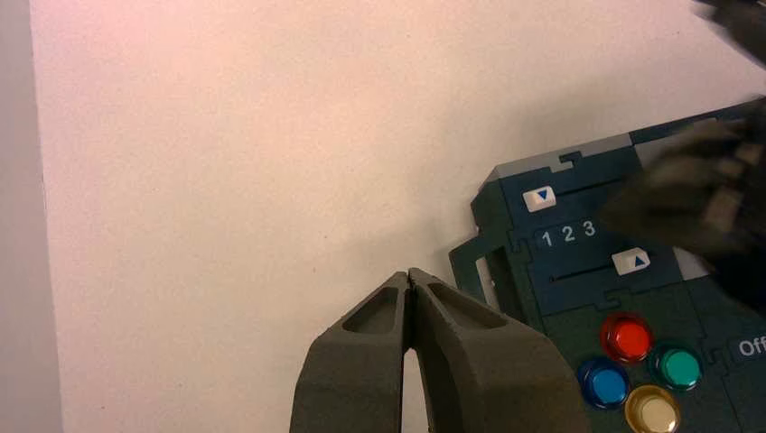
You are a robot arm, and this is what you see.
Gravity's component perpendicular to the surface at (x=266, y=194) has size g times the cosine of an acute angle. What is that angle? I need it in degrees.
0 deg.

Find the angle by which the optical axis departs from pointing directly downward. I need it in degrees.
10 deg.

